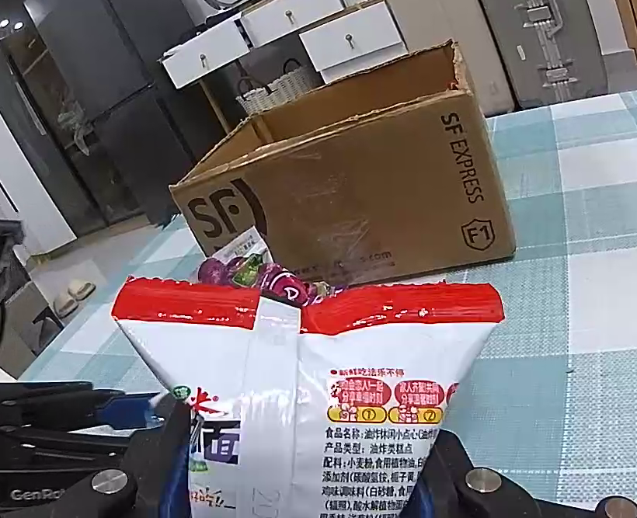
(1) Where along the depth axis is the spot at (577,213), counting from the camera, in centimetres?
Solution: I'd say 26.5 centimetres.
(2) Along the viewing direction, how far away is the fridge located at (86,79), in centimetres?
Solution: Roughly 212.4 centimetres from the viewpoint.
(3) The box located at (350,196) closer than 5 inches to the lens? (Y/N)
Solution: N
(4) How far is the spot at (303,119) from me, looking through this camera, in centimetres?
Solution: Close to 40.8 centimetres.
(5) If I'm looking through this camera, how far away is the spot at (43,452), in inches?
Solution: 5.4 inches.
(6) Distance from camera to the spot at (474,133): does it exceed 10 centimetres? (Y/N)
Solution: Y
